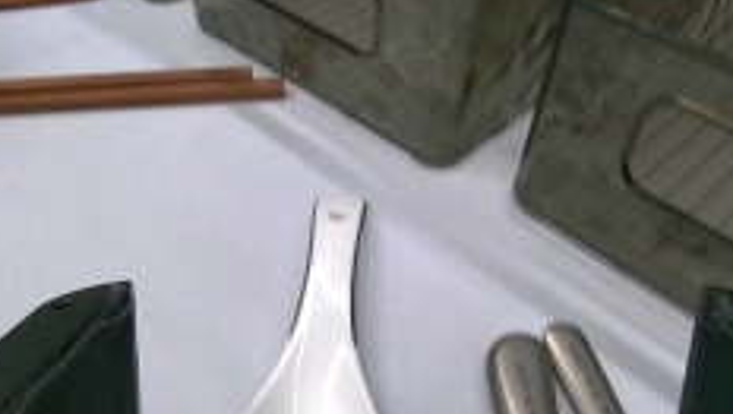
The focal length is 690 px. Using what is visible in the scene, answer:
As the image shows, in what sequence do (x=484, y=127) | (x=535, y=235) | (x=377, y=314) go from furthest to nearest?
(x=484, y=127) > (x=535, y=235) > (x=377, y=314)

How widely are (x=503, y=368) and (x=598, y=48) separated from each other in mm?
89

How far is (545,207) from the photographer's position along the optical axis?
227 millimetres

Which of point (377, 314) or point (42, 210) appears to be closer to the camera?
point (377, 314)

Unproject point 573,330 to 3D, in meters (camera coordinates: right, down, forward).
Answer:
(0.060, 0.036, 0.198)

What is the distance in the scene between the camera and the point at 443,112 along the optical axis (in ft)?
0.78

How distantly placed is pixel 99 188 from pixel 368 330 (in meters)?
0.11

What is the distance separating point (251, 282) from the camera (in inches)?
8.32

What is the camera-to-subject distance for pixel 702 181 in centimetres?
24.9

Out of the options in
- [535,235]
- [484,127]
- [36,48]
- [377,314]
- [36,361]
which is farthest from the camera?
[36,48]

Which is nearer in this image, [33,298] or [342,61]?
[33,298]

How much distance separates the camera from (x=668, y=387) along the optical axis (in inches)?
7.44

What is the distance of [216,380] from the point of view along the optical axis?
186 millimetres

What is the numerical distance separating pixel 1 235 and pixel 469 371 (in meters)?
0.16

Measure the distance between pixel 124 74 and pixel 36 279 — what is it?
10.5 cm

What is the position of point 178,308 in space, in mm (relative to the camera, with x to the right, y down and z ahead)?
(-57, 31, 204)

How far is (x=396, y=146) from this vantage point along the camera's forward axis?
0.856 feet

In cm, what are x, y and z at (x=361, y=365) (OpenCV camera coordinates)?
(-0.1, 4.5, 19.1)

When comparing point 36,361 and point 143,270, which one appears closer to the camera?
point 36,361

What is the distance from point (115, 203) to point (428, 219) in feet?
0.35

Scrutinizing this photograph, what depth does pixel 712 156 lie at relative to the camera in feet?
0.85

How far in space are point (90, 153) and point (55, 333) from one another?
0.20 meters

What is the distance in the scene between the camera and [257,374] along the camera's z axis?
0.19 meters
